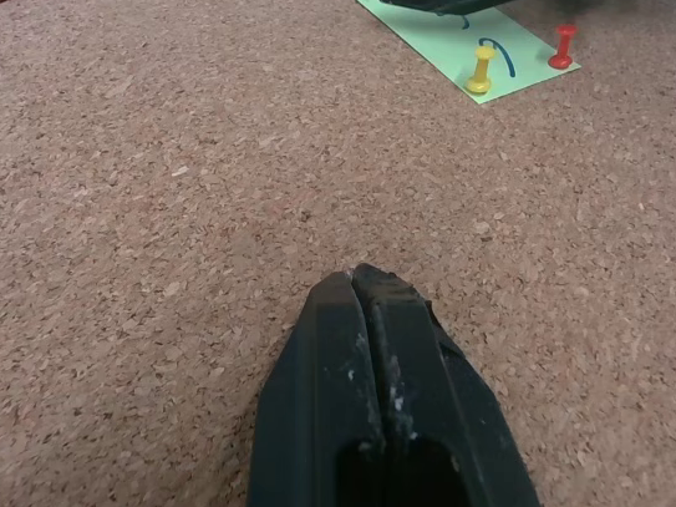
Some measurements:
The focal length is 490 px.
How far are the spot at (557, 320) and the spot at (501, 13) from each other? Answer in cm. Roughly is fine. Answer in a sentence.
Measured point to point, the spot at (557, 320) and the spot at (501, 13) are 14 cm apart.
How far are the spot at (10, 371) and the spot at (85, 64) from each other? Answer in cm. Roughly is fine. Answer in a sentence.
Measured point to point, the spot at (10, 371) and the spot at (85, 64) are 10 cm apart.
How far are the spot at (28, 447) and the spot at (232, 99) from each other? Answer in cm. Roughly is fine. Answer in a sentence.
Measured point to point, the spot at (28, 447) and the spot at (232, 99) are 10 cm apart.
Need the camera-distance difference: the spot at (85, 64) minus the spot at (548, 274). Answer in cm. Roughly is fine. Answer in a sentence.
In this image, the spot at (85, 64) is behind the spot at (548, 274) by roughly 3 cm.
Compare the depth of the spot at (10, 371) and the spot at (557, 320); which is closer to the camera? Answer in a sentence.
Comparing the spot at (10, 371) and the spot at (557, 320), the smaller distance from the camera belongs to the spot at (10, 371).
